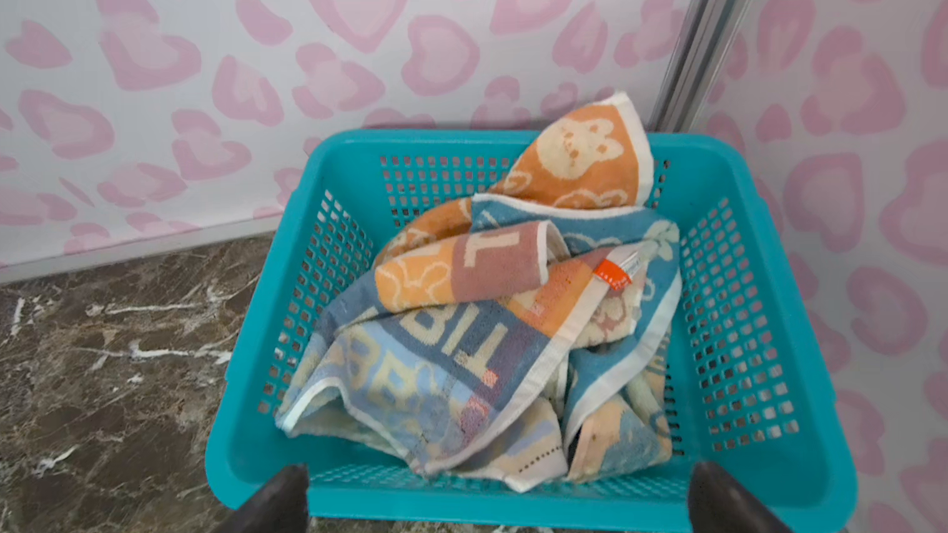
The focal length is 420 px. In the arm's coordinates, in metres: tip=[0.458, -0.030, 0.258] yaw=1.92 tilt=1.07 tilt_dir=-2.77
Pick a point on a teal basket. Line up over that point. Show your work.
Teal basket: pixel (485, 505)
Going straight down, the gripper lands at: (505, 523)
Offset right in the picture ≈ -0.009 m
Offset up in the picture ≈ 0.008 m
Picture right, in the arm's axes = (cos(yaw), sin(yaw)) = (cos(1.92), sin(1.92)) = (-0.342, 0.940)
Picture up, in the arm's axes = (-sin(yaw), cos(yaw)) = (-0.940, -0.342)
Move = offset right × picture right + offset up × picture up = -0.009 × (-0.342, 0.940) + 0.008 × (-0.940, -0.342) = (-0.004, -0.011) m
Target = tip + move = (0.458, -0.030) + (-0.004, -0.011) = (0.454, -0.041) m
Length of the move = √((-0.004)² + (-0.011)²) = 0.012 m
Lined up already (within 0.02 m)? 0.012 < 0.02, so yes
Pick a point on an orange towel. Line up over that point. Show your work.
Orange towel: pixel (582, 150)
Going straight down, the gripper lands at: (505, 523)
Offset right in the picture ≈ 0.066 m
Offset up in the picture ≈ 0.229 m
Picture right, in the arm's axes = (cos(yaw), sin(yaw)) = (cos(1.92), sin(1.92)) = (-0.342, 0.940)
Picture up, in the arm's axes = (-sin(yaw), cos(yaw)) = (-0.940, -0.342)
Move = offset right × picture right + offset up × picture up = 0.066 × (-0.342, 0.940) + 0.229 × (-0.940, -0.342) = (-0.238, -0.016) m
Target = tip + move = (0.458, -0.030) + (-0.238, -0.016) = (0.220, -0.046) m
Length of the move = √((-0.238)² + (-0.016)²) = 0.239 m
Lined up already (within 0.02 m)? 0.239 ≥ 0.02, so no
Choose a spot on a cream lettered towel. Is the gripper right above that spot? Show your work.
Cream lettered towel: pixel (419, 377)
Going straight down, the gripper lands at: (505, 523)
Offset right in the picture ≈ -0.061 m
Offset up in the picture ≈ 0.088 m
Picture right, in the arm's axes = (cos(yaw), sin(yaw)) = (cos(1.92), sin(1.92)) = (-0.342, 0.940)
Picture up, in the arm's axes = (-sin(yaw), cos(yaw)) = (-0.940, -0.342)
Move = offset right × picture right + offset up × picture up = -0.061 × (-0.342, 0.940) + 0.088 × (-0.940, -0.342) = (-0.062, -0.087) m
Target = tip + move = (0.458, -0.030) + (-0.062, -0.087) = (0.396, -0.117) m
Length of the move = √((-0.062)² + (-0.087)²) = 0.107 m
Lined up (within 0.02 m)? 0.107 ≥ 0.02, so no
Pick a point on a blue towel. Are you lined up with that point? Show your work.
Blue towel: pixel (646, 294)
Going straight down, the gripper lands at: (505, 523)
Offset right in the picture ≈ 0.119 m
Offset up in the picture ≈ 0.150 m
Picture right, in the arm's axes = (cos(yaw), sin(yaw)) = (cos(1.92), sin(1.92)) = (-0.342, 0.940)
Picture up, in the arm's axes = (-sin(yaw), cos(yaw)) = (-0.940, -0.342)
Move = offset right × picture right + offset up × picture up = 0.119 × (-0.342, 0.940) + 0.150 × (-0.940, -0.342) = (-0.182, 0.061) m
Target = tip + move = (0.458, -0.030) + (-0.182, 0.061) = (0.276, 0.031) m
Length of the move = √((-0.182)² + 0.061²) = 0.192 m
Lined up (within 0.02 m)? 0.192 ≥ 0.02, so no
